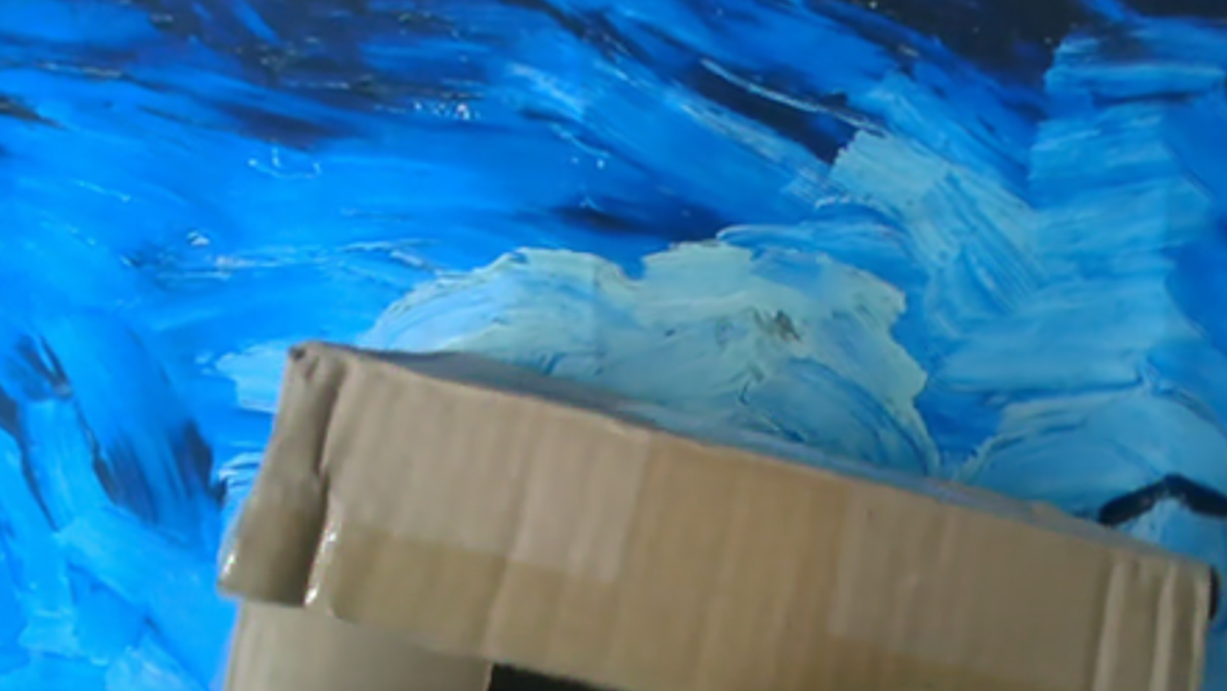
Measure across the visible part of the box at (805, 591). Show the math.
Physical size ≈ 20.1 cm
Edge pixels: (227, 554), (1205, 618)
Apparent size = √((1205 − 227)² + (618 − 554)²) = 980 px
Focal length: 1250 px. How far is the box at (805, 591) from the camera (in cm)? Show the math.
Distance from the camera = focal length × physical size / apparent size = 1250 × 20.1 / 980 = 25.6 cm
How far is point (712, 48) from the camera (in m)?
0.413
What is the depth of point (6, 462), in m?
0.413
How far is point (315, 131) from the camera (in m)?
0.412
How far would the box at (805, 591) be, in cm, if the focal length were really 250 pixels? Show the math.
Distance from the camera = focal length × physical size / apparent size = 250 × 20.1 / 980 = 5.1 cm
